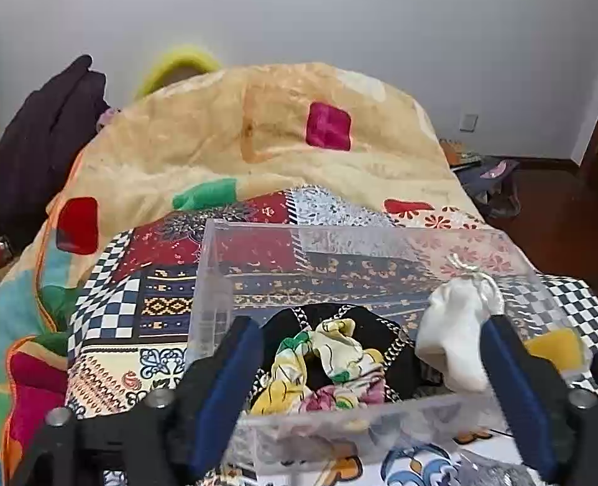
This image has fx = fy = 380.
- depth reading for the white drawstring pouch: 0.195 m
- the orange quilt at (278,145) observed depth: 0.638 m
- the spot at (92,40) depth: 1.161 m
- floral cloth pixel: (334,363)
